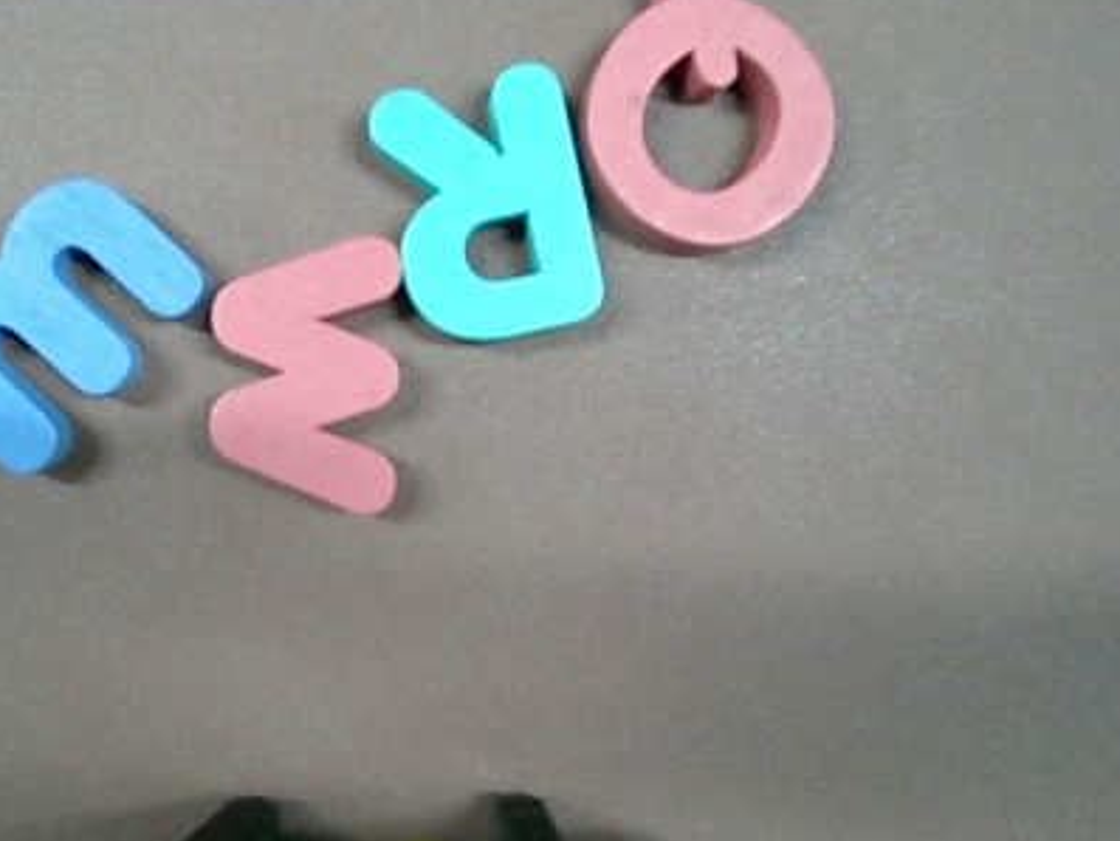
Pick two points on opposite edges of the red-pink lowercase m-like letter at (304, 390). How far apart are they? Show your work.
Actual size ≈ 3.0 cm
Edge pixels: (302, 493), (308, 256)
Size in the image = √((308 − 302)² + (493 − 256)²) = 237 px
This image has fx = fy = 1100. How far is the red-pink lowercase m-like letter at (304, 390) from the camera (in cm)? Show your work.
Depth = focal length × actual size ÷ size in the image = 1100 × 3.0 ÷ 237 = 13.9 cm
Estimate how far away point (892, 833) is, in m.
0.157
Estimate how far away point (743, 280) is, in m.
0.151
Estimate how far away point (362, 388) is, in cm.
14.1
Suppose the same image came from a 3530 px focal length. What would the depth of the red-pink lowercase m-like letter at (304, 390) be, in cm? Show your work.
Depth = focal length × actual size ÷ size in the image = 3530 × 3.0 ÷ 237 = 44.7 cm
